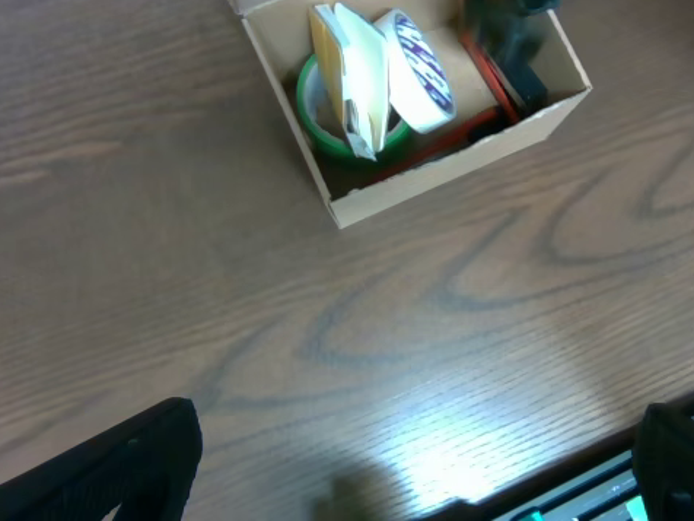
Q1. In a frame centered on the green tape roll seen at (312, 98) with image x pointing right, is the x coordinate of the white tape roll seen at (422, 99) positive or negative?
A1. positive

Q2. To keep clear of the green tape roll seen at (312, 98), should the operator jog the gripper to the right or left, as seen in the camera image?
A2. right

